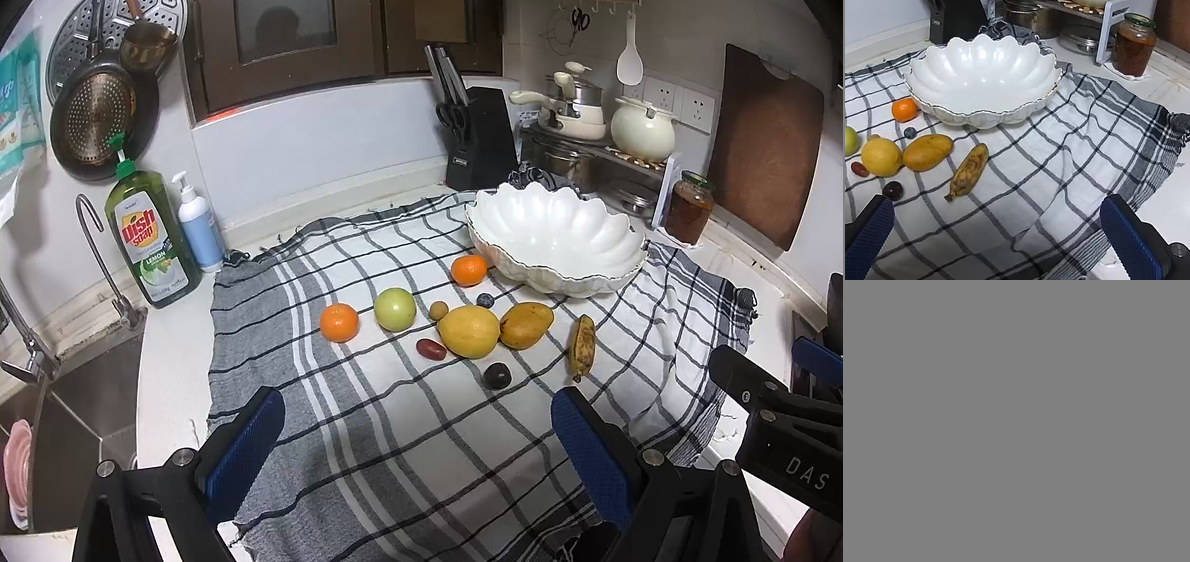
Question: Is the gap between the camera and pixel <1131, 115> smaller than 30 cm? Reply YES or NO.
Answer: NO

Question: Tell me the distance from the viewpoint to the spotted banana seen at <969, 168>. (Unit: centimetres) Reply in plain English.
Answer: 31.8 cm or so.

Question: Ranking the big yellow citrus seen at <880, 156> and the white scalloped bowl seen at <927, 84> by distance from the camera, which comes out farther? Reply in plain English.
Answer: Probably the white scalloped bowl.

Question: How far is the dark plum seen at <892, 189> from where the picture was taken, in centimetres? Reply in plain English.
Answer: That's 29.1 cm.

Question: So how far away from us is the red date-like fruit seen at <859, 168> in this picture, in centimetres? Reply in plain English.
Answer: It's roughly 31.3 cm from the lens.

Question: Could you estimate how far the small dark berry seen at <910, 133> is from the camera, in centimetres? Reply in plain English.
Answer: About 37.7 cm.

